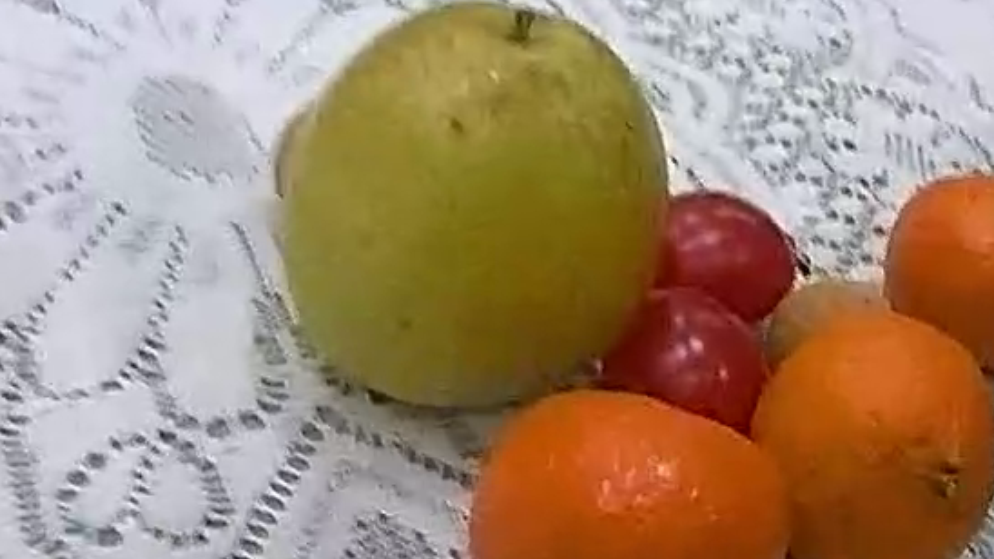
Question: Wiping the photo from its right edge toward its left edge, which gets reached sooner, the smaller orange near (989, 262) or the yellow-green fruit near (474, 180)?
Answer: The smaller orange.

Question: Suppose a detector swapped the horizontal pixel positions of the smaller orange near (989, 262) and the yellow-green fruit near (474, 180), with x growing rightward. Would the x-value it gives the yellow-green fruit near (474, 180) be too small or too large?
Answer: Too large.

